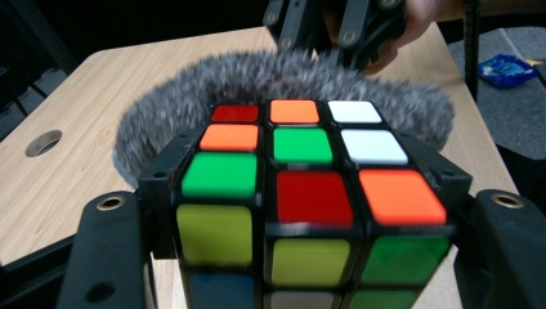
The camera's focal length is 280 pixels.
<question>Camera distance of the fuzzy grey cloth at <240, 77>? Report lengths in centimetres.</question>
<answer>11.0 cm</answer>
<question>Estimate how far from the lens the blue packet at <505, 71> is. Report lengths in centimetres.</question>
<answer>115.4 cm</answer>
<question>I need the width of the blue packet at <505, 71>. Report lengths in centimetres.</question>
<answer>16.7 cm</answer>
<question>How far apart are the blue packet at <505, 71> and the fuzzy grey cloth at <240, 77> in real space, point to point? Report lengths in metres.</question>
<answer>1.467 m</answer>
